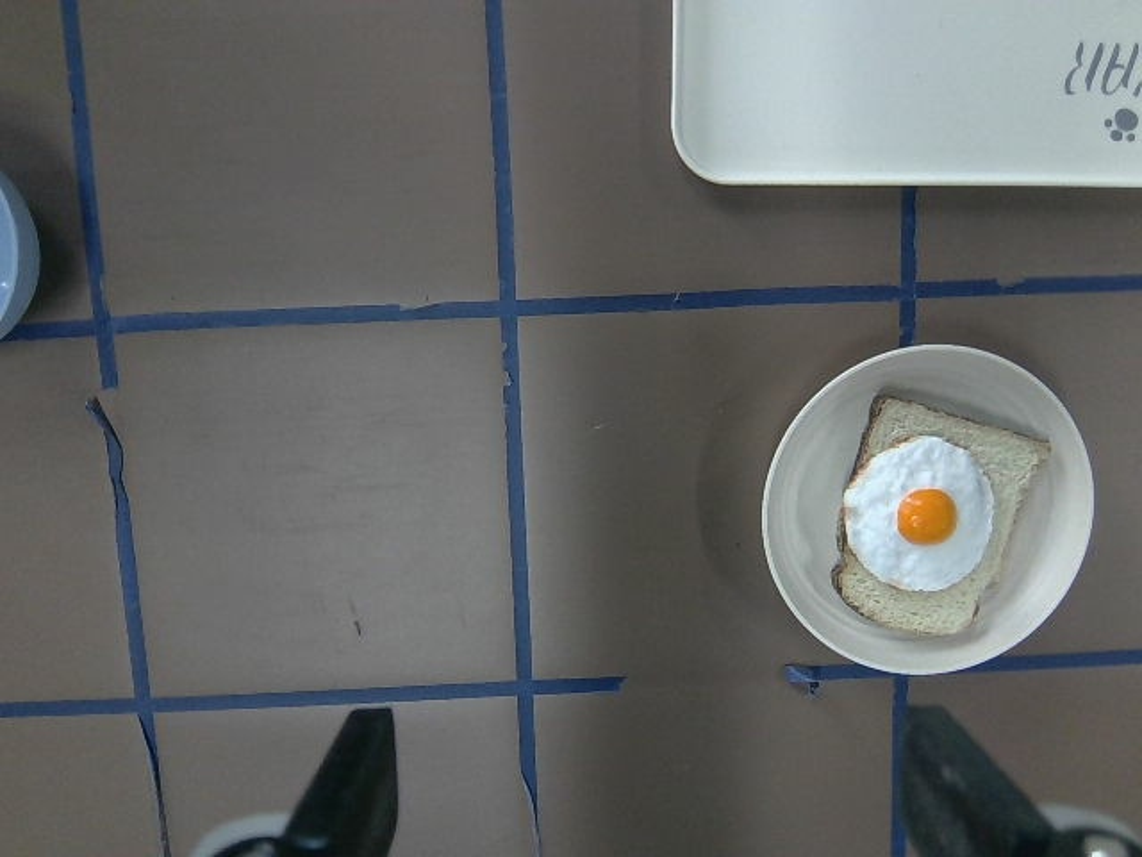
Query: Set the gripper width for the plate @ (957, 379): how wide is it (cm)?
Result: 19.8 cm
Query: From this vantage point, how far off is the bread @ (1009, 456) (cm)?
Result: 49.4 cm
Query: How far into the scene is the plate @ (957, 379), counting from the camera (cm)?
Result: 49.1 cm
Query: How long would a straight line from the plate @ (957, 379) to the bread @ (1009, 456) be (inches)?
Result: 2.2 in
